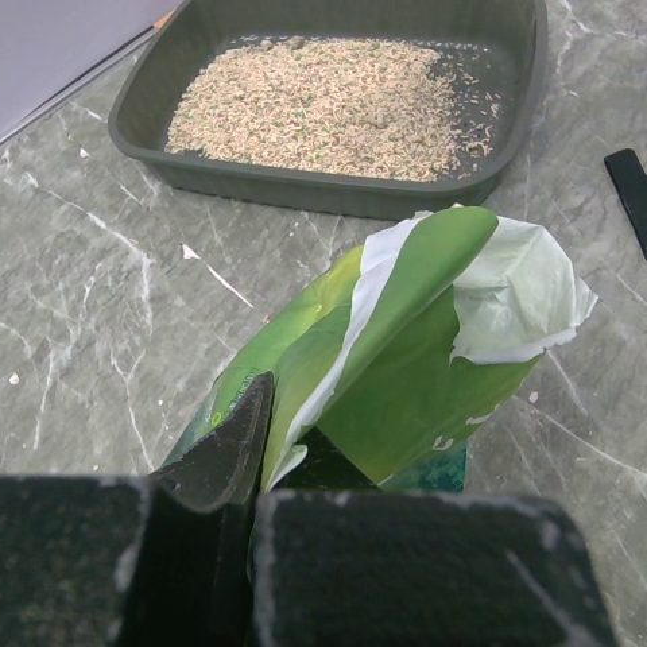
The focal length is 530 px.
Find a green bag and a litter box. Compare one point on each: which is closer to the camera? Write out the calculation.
Green bag: pixel (426, 326), depth ≈ 14.6 cm
Litter box: pixel (498, 37), depth ≈ 48.7 cm
Comparison: 14.6 < 48.7
Closer: green bag
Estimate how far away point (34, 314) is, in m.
0.460
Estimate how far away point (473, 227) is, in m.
0.114
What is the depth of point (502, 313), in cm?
17.6
